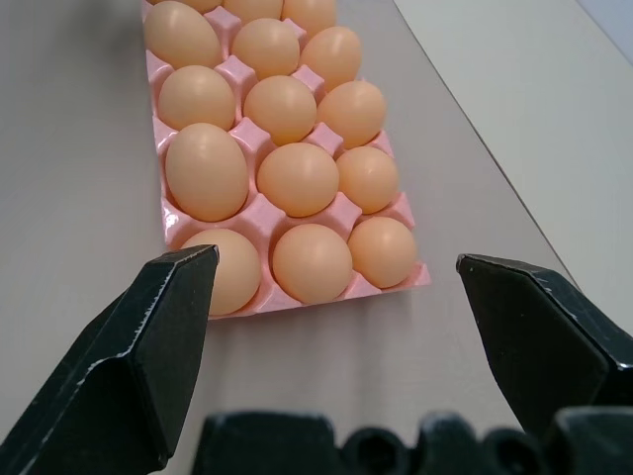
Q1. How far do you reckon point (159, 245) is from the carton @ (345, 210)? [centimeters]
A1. roughly 9.9 cm

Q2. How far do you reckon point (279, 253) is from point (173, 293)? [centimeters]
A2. roughly 11.8 cm

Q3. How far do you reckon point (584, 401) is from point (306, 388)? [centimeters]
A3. roughly 15.0 cm

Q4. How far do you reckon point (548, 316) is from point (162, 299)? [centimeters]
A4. roughly 6.7 cm

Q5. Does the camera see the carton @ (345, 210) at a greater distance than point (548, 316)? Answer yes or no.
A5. yes

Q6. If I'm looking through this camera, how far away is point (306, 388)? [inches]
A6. roughly 7.7 in

